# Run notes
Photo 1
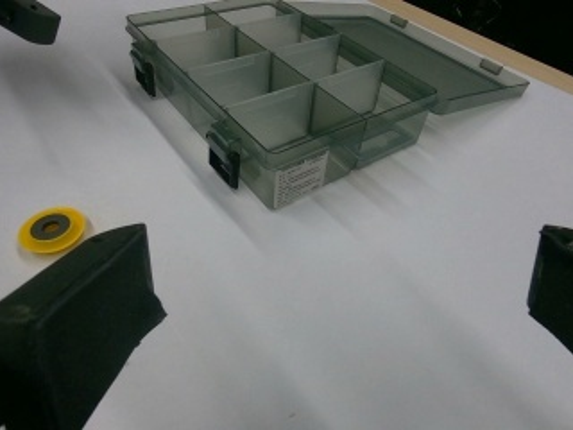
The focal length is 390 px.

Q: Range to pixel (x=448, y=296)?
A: I'd estimate 18.6 cm.
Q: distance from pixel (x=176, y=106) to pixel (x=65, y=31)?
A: approx 17.2 cm
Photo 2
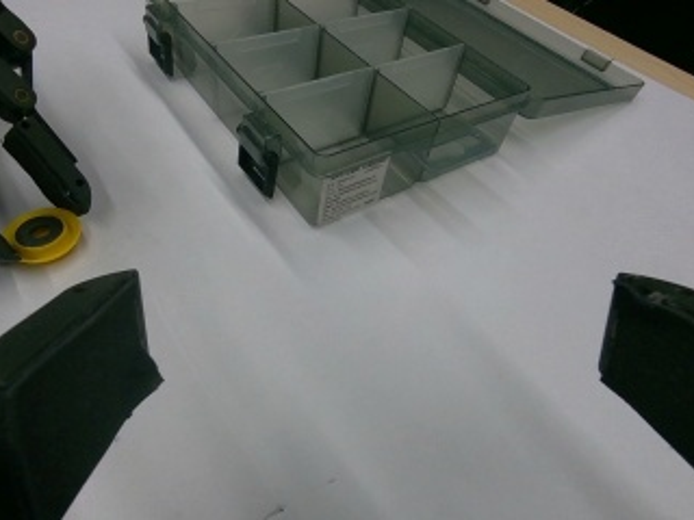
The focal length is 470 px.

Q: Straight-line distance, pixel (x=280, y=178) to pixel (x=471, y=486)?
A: Roughly 14.6 cm.
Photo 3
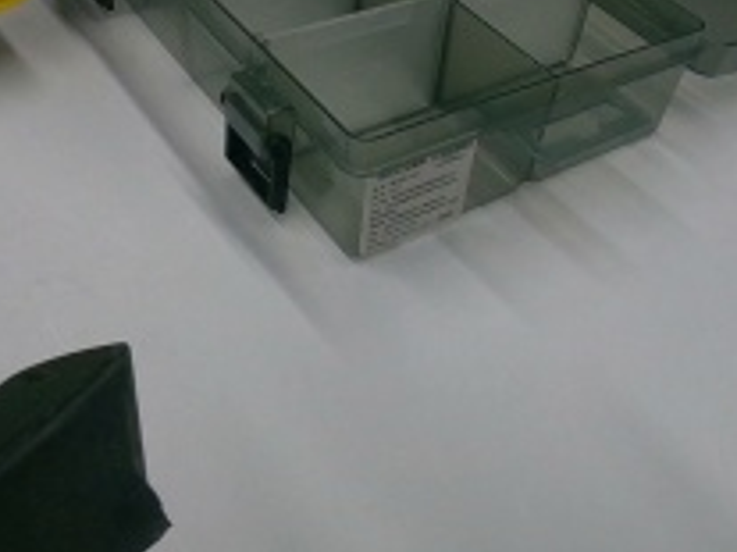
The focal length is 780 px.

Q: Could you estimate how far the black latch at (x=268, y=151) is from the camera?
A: 20.4 cm or so.
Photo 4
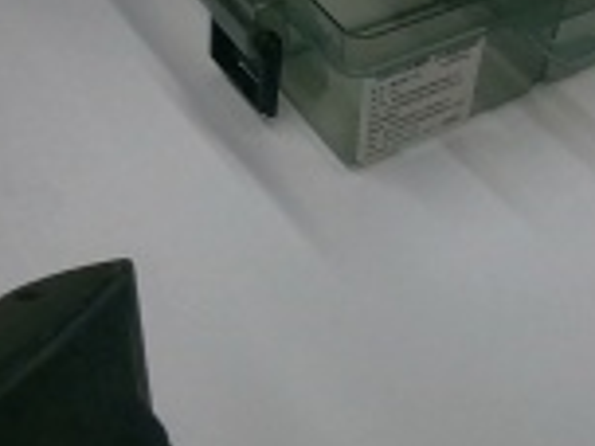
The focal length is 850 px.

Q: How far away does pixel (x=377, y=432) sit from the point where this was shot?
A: It's about 16.9 cm away.
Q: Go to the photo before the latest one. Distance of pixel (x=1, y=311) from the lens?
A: It's about 19.6 cm away.
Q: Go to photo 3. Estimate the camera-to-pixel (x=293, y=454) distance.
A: Estimated at 17.3 cm.
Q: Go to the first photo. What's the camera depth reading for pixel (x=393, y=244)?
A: Estimated at 20.7 cm.
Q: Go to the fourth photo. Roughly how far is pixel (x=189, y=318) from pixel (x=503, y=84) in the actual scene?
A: Roughly 10.1 cm.
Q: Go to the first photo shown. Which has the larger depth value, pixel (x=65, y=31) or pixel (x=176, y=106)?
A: pixel (x=65, y=31)
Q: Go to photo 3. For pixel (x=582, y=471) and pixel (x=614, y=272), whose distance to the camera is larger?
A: It would be pixel (x=614, y=272).
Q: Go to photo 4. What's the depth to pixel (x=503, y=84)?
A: 22.1 cm from the camera.
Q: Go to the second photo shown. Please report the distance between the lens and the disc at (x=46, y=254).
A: Somewhere near 17.7 cm.
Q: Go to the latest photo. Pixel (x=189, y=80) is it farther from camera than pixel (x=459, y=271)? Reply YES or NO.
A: YES
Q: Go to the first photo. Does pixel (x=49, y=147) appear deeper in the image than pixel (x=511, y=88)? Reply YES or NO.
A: NO
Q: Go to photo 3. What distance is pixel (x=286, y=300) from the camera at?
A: About 20.3 cm.
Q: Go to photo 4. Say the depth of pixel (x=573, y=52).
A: The depth is 22.8 cm.
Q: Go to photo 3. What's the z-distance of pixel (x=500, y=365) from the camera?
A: It's 19.2 cm away.
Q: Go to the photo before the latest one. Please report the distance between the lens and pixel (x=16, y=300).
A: 19.8 cm or so.
